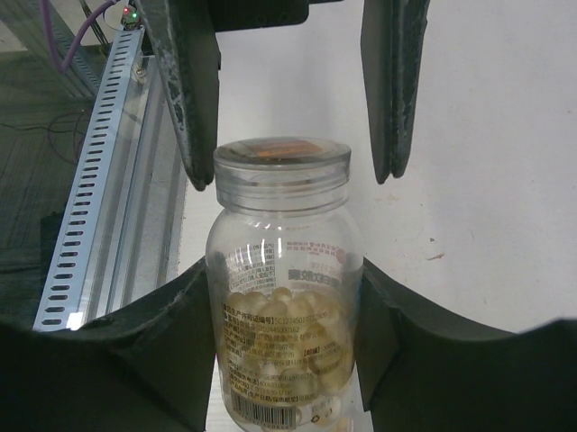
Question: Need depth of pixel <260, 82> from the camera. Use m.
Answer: 0.407

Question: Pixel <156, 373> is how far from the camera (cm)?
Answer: 7.1

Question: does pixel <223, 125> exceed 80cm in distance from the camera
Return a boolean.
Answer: false

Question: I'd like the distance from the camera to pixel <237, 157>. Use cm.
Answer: 9.5

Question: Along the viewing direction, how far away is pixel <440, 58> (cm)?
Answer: 40.2

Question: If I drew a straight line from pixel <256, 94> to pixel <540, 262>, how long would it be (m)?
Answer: 0.327

